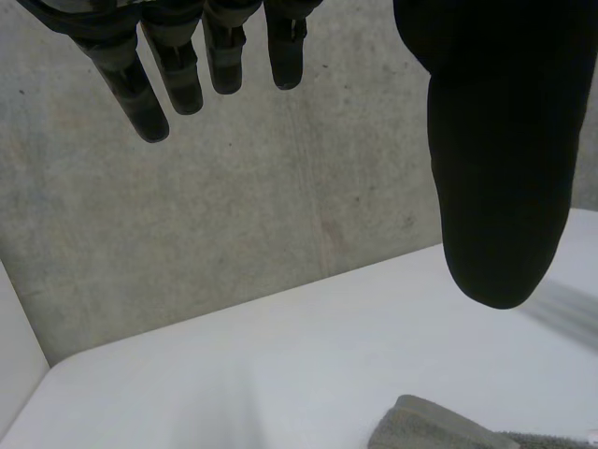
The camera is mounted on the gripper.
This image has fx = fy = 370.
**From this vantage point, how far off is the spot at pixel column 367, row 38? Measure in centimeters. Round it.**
approximately 72 centimeters

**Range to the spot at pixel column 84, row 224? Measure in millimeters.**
approximately 656 millimeters

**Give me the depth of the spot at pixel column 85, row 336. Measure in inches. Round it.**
approximately 28 inches

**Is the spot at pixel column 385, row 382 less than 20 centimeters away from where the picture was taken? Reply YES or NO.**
NO

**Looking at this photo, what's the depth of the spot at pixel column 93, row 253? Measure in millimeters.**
approximately 671 millimeters

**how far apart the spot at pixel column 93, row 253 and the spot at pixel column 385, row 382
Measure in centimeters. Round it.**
approximately 55 centimeters

